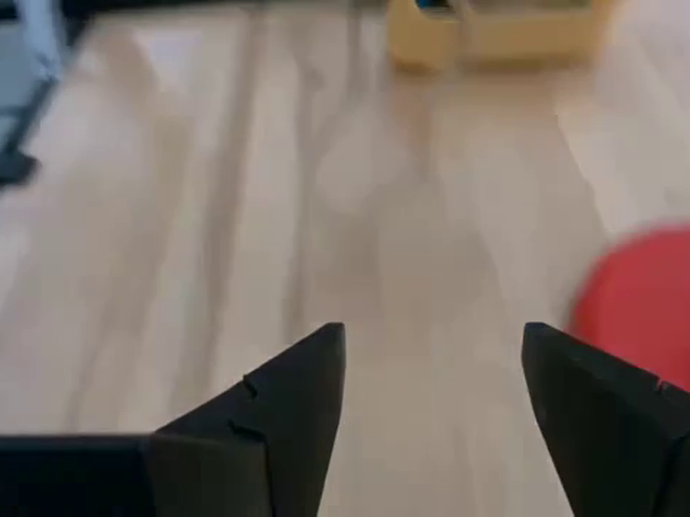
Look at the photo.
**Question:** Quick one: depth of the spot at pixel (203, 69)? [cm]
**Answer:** About 42.4 cm.

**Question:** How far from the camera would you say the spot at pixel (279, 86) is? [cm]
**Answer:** 39.7 cm.

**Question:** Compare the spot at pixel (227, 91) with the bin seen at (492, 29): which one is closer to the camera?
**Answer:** The bin seen at (492, 29) is nearer the lens.

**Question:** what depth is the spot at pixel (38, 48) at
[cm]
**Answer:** Approximately 44.2 cm.

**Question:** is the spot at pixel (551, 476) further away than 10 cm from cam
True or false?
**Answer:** true

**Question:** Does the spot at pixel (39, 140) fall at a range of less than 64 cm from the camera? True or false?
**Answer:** true

